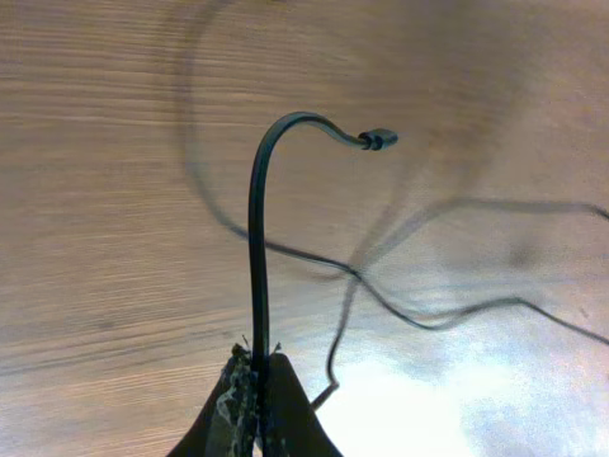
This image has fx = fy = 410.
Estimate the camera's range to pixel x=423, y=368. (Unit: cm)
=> 37.9cm
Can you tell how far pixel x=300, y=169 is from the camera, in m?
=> 0.314m
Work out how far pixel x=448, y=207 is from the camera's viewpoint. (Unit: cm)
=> 36.8cm
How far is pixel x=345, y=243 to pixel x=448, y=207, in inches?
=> 4.0in
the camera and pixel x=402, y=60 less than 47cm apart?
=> yes
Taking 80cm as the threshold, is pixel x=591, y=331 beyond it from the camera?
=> no
